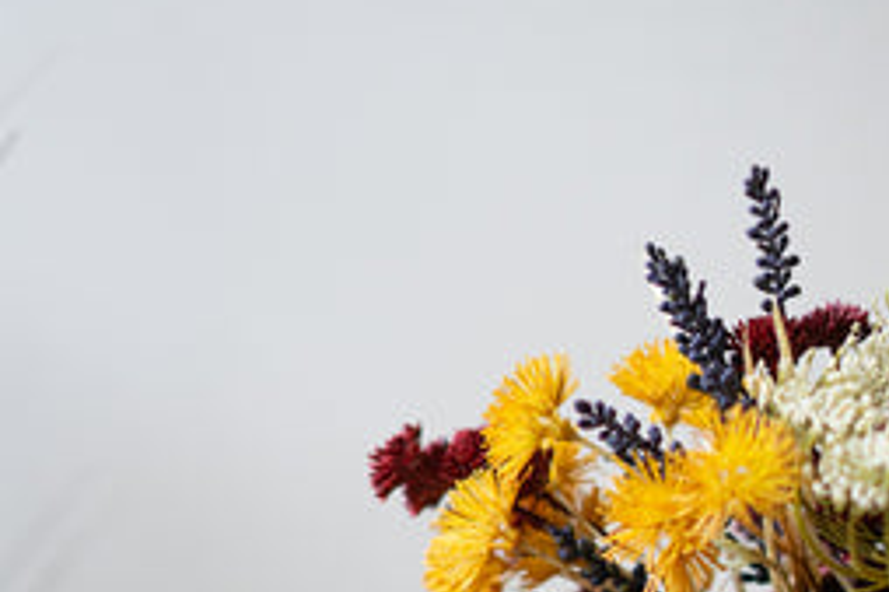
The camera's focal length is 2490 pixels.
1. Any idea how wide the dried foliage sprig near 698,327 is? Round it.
Somewhere near 0.01 metres.
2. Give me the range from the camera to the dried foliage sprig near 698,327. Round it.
0.56 metres or so.
